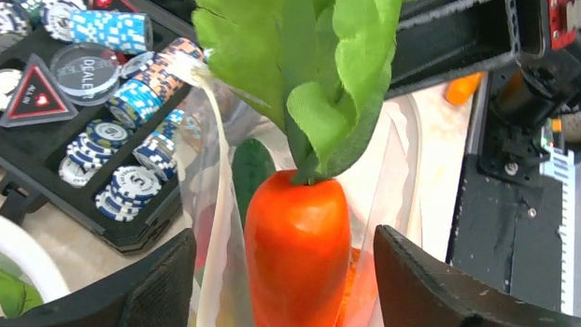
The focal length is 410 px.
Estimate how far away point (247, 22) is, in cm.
11.0
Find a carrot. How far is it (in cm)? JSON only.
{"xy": [296, 220], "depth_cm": 12.0}
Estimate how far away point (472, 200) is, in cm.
43.8
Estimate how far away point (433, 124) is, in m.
0.48
